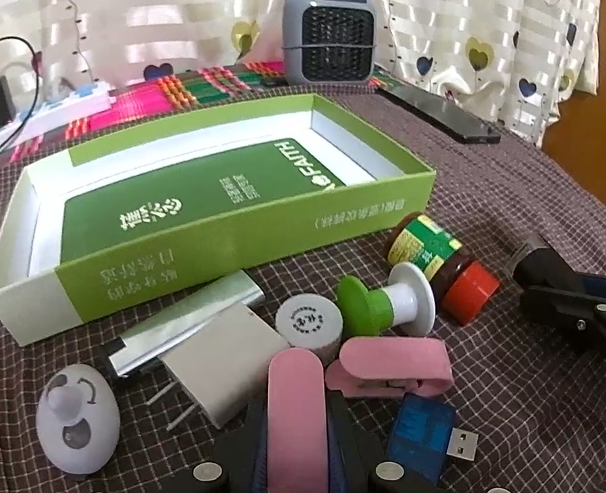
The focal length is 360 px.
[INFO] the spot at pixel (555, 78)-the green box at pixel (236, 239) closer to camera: The green box at pixel (236, 239).
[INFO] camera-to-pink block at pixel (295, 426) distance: 9.3 cm.
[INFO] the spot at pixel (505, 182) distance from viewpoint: 27.6 cm.
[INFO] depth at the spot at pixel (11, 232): 15.5 cm.
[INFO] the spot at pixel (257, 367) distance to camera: 12.0 cm.
